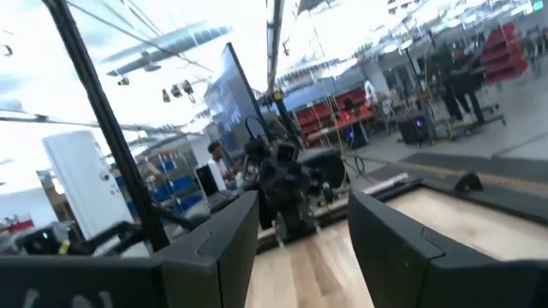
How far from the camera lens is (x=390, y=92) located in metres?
5.174

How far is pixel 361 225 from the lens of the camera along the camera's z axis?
90 mm

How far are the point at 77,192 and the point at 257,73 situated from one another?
327.3 cm

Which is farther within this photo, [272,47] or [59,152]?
[272,47]

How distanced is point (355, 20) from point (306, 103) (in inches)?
69.28

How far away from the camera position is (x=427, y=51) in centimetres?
485.4

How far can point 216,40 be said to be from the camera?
154.16 inches

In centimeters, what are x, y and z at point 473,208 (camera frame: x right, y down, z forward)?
(39.8, 10.8, 56.1)

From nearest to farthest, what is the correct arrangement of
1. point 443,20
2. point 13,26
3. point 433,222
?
point 433,222
point 13,26
point 443,20

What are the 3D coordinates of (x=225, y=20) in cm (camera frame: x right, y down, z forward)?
(-71.8, -184.3, 377.6)

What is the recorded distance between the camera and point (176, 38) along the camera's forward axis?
12.057ft

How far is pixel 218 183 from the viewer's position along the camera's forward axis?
2.167 meters

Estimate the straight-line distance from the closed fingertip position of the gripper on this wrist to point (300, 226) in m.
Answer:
0.707

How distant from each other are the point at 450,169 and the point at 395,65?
2.471 metres

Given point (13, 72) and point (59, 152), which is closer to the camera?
point (13, 72)

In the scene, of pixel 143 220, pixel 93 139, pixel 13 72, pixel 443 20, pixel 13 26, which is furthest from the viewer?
pixel 443 20

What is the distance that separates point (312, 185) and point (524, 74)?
18.307ft

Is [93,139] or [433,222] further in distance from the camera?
[93,139]

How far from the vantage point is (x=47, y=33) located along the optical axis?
300.7cm

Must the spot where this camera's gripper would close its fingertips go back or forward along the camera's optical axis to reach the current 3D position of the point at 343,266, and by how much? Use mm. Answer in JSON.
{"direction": "forward", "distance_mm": 442}

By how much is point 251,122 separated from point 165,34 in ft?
10.603

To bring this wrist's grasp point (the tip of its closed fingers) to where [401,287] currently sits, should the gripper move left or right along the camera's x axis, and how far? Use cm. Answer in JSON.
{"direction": "right", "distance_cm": 2.0}

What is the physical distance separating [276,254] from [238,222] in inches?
27.91

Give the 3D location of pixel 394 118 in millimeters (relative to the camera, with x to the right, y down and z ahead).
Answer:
(2187, -698, 5207)

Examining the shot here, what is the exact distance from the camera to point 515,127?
3924 millimetres

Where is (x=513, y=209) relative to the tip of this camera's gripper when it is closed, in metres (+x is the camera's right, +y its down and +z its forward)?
(0.405, 0.077, 0.376)

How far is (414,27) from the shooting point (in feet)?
15.942
